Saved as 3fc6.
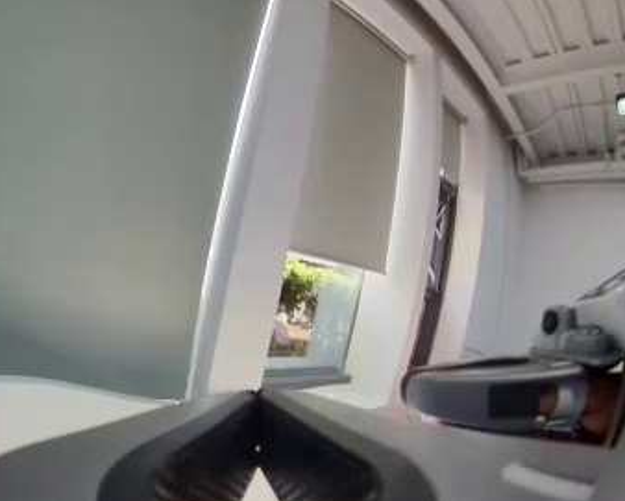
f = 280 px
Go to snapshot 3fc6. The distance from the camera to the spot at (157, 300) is 81.0 centimetres.
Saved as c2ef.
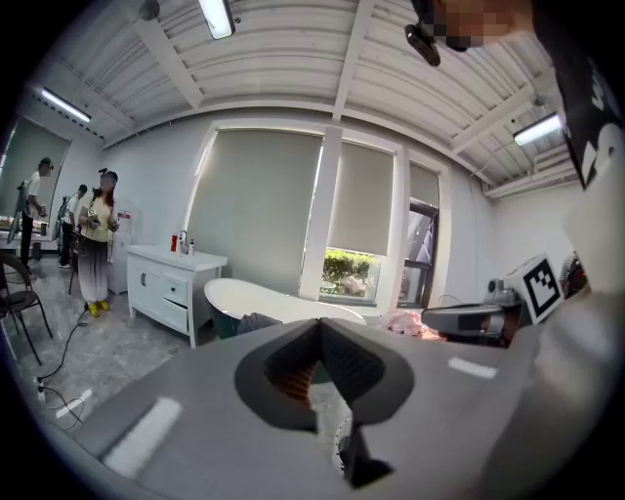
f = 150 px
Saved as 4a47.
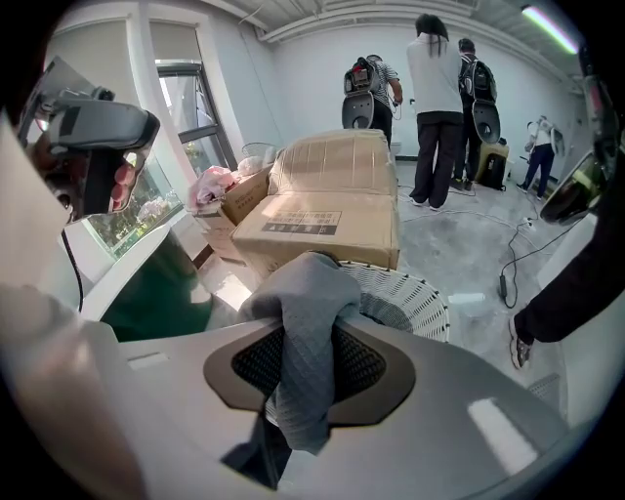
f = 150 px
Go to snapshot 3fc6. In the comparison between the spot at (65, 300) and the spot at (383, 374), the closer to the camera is the spot at (65, 300).
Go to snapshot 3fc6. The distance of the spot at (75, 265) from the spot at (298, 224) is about 83.3 centimetres.
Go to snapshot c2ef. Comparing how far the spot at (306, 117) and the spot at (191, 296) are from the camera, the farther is the spot at (306, 117).
